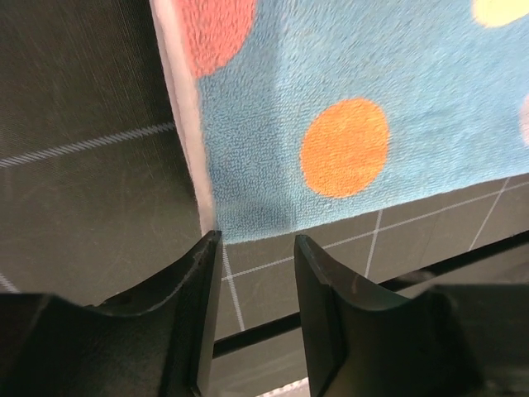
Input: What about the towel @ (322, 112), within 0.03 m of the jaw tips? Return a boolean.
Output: false
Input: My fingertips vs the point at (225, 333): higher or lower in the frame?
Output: higher
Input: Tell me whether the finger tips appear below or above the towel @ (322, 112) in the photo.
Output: below
